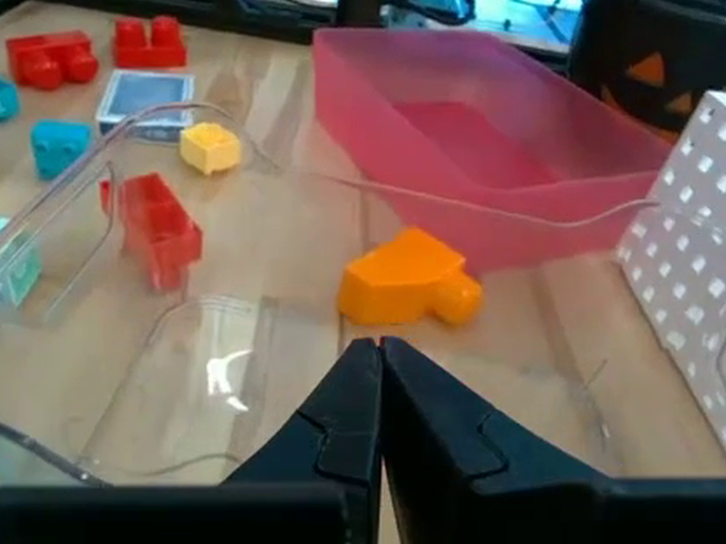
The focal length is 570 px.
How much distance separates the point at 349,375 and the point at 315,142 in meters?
0.40

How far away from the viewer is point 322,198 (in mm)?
401

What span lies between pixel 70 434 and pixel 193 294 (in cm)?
9.8

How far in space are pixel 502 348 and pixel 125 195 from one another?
22.0 cm

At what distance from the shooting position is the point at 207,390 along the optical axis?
25.9cm

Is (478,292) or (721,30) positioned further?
(721,30)

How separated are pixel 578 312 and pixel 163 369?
0.24 metres

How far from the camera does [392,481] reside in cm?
9.3

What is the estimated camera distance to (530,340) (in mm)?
328

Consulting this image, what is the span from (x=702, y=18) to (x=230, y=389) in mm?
420

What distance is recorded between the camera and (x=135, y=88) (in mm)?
454

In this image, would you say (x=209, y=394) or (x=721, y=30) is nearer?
(x=209, y=394)

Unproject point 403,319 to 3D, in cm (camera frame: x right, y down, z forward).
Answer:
(2.2, 2.6, 31.4)

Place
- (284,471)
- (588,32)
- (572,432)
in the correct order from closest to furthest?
(284,471)
(572,432)
(588,32)

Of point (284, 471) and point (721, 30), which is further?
point (721, 30)

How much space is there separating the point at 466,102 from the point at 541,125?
98 mm

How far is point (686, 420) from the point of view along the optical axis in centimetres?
30.1

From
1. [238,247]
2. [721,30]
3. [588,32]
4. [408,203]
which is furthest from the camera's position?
[588,32]

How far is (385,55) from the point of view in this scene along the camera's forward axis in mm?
520

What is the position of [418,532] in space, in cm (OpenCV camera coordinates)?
(0.8, 3.6, 7.8)

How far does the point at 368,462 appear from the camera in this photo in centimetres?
6.2

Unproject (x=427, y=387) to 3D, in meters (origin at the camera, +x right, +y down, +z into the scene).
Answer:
(0.009, 0.017, 0.083)

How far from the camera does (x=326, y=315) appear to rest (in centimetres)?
31.2
